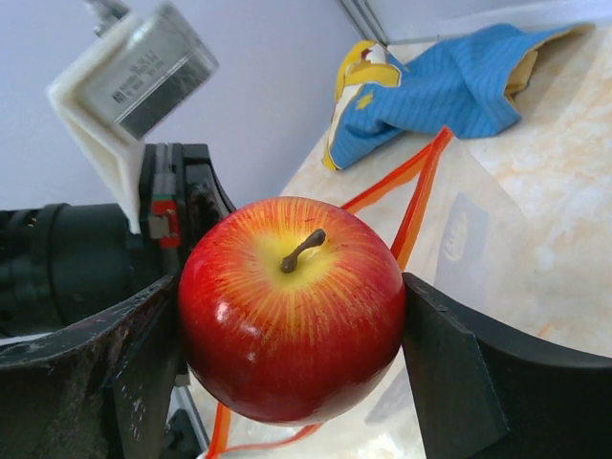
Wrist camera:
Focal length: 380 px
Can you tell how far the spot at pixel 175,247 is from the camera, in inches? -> 5.6 inches.
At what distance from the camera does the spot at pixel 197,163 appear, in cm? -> 16.8 centimetres.
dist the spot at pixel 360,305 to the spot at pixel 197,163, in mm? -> 105 millimetres.
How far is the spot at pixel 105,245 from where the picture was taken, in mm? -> 152 millimetres.
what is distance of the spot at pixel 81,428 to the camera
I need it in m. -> 0.073 metres.
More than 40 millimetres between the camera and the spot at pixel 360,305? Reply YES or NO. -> YES.
